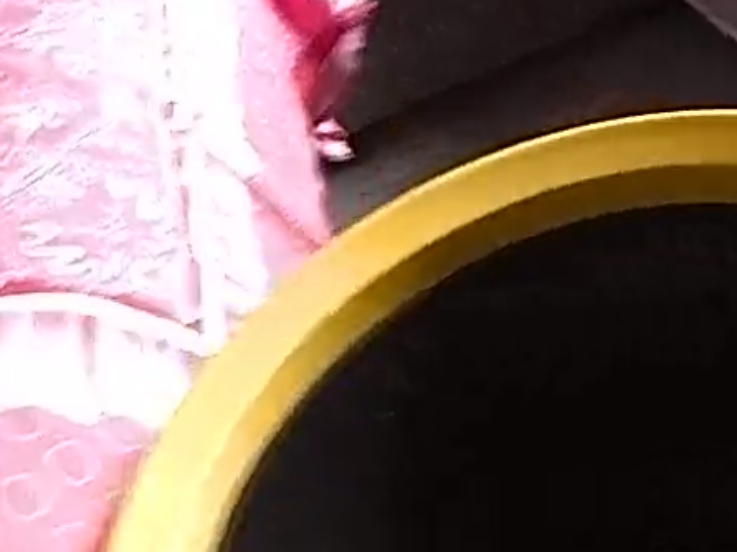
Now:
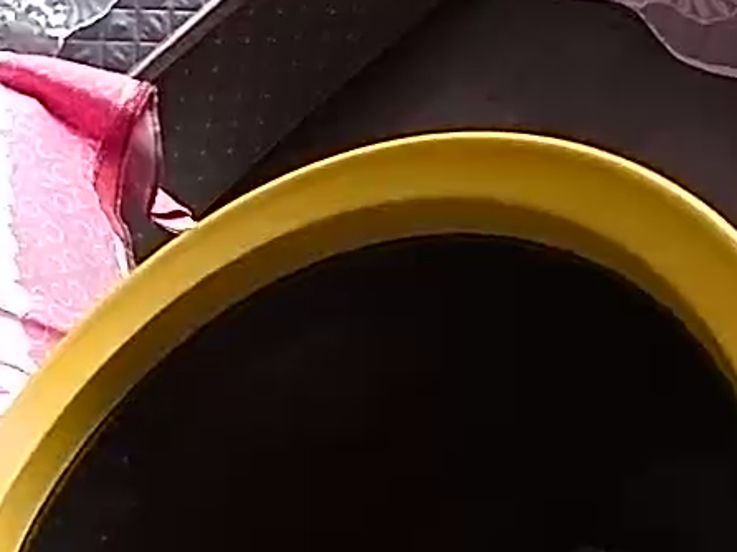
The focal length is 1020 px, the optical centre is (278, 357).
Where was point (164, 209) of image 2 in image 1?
[328, 129]
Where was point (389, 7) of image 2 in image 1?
[563, 6]
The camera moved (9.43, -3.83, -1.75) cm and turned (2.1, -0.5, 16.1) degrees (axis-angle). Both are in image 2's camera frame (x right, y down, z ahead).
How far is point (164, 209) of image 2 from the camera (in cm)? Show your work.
Match in image 1: (328, 129)
Lens distortion: small
Without the rotation = (328, 129) rotated by (-2.1, 0.5, -16.1) degrees = (277, 161)
Shift in x = 277 - 164 = 113 px
Pixels from centre = 277 - 278 = -1 px
Depth = (focal length * move right - pixels from centre * move ahead) / shift = (1020 * 9.43 - (-1) * (-1.75)) / 113 = (9618.6 - 1.75) / 113 = 9616.85 / 113 = 85.1 cm
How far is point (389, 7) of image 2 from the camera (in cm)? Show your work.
Match in image 1: (563, 6)
Lens distortion: too large to triangulate
Depth ≈ 116.8 cm
